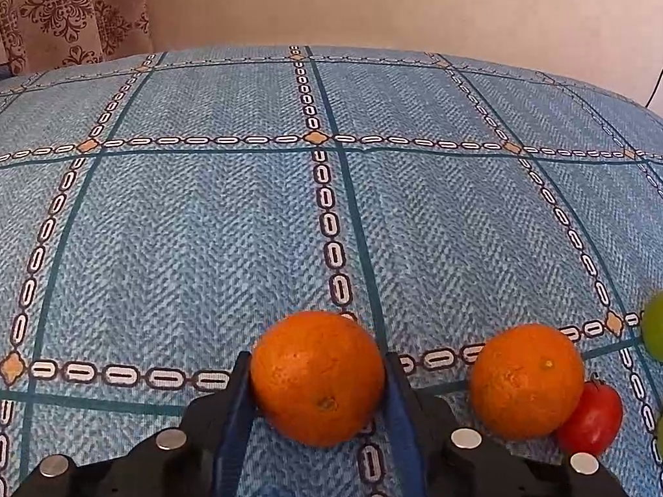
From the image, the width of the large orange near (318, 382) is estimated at 3.6 centimetres.
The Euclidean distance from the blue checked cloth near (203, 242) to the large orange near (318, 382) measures 8.5 centimetres.
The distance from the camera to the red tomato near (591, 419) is 10.1 centimetres.
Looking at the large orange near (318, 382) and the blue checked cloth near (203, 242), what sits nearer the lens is the large orange.
